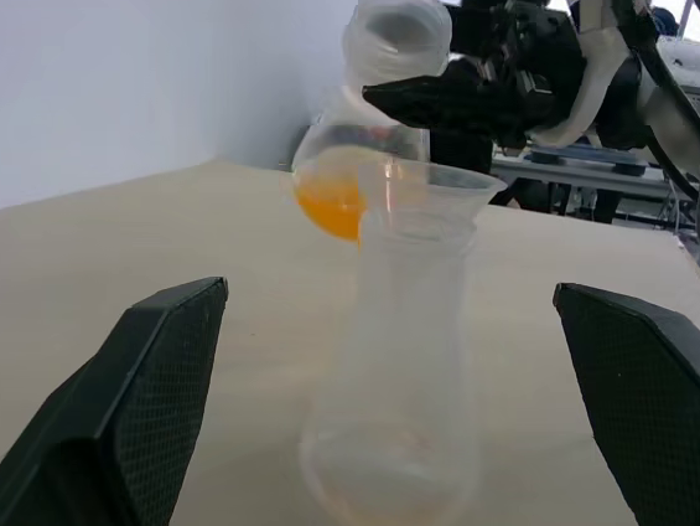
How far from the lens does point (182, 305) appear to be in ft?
0.257

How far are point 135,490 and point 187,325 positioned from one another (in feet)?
0.083

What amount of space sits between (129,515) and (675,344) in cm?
7.7

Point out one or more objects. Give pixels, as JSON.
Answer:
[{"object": "orange liquid", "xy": [331, 206]}, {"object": "bottle", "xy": [395, 390]}, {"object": "funnel", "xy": [439, 190]}]

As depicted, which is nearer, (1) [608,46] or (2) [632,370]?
(2) [632,370]

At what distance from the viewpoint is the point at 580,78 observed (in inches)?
9.37

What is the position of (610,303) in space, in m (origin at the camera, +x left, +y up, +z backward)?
(-0.045, -0.007, -0.083)

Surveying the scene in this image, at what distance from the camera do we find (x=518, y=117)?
0.808 ft

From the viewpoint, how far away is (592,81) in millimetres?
234

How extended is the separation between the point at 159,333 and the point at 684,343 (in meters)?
0.074

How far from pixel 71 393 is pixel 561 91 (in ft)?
0.822

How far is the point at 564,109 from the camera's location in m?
0.245

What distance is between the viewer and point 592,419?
0.089 metres

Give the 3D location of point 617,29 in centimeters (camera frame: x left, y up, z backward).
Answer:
(-12.1, 10.6, -21.7)

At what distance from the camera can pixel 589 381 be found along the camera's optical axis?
0.088m

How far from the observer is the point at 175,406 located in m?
0.073
